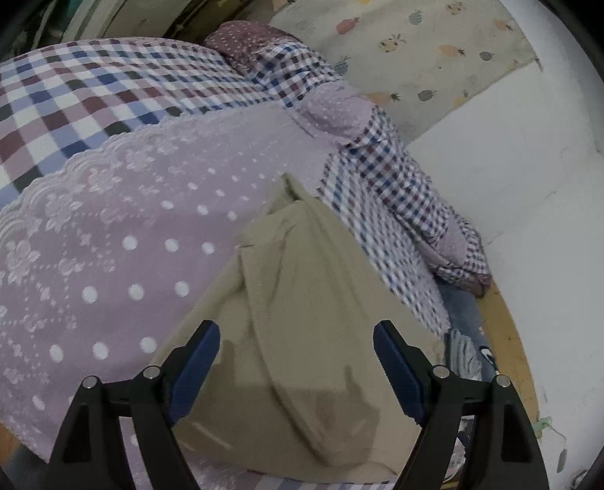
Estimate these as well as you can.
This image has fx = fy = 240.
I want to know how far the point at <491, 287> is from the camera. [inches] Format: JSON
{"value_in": 48.6}
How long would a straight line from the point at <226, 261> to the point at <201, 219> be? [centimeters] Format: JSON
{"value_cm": 3.7}
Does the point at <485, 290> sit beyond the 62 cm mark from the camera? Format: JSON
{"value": true}
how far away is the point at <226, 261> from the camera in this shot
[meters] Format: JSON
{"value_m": 0.169}
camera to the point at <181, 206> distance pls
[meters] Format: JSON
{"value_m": 0.157}
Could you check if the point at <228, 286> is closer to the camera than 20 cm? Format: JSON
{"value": true}
